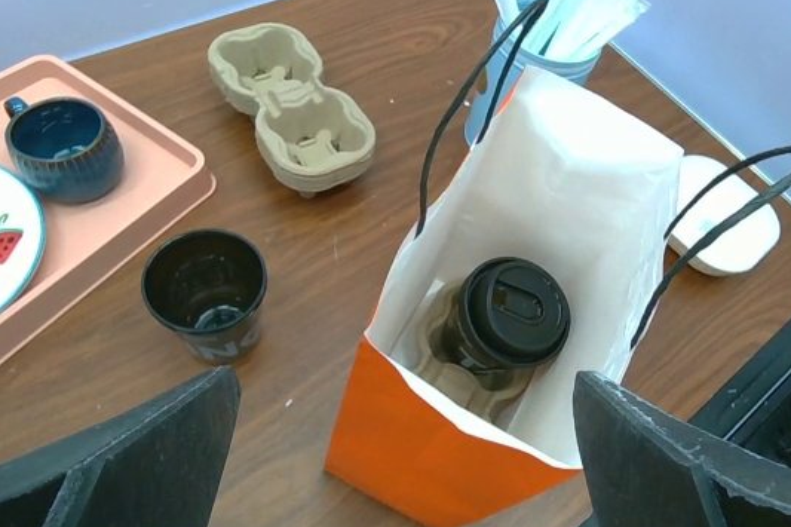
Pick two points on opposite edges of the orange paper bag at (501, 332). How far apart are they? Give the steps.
Actual size ≈ 32.1 cm
Edges: (416, 520), (607, 101)
Size in the image = √((607 - 416)² + (520 - 101)²) = 460 px
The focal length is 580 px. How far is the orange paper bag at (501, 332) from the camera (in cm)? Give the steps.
Distance from the camera = focal length · actual size / size in the image = 580 · 32.1 / 460 = 40.5 cm
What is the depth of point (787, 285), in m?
0.66
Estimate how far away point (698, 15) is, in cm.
78.0
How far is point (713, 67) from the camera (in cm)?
79.6
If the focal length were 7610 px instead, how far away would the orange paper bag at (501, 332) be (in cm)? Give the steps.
Distance from the camera = focal length · actual size / size in the image = 7610 · 32.1 / 460 = 531.0 cm
